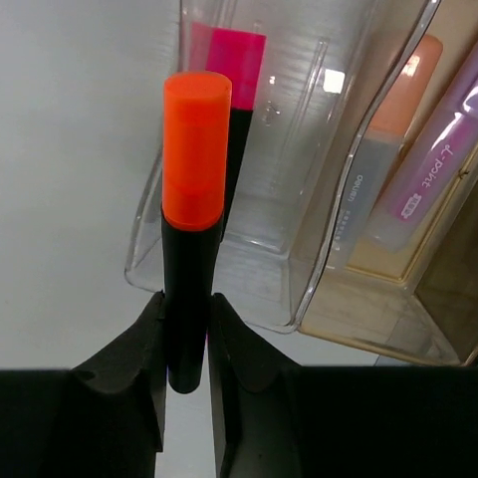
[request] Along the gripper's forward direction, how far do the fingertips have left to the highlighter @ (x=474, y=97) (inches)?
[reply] I'd say 3.0 in.
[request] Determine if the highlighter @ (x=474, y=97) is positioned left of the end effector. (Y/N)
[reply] N
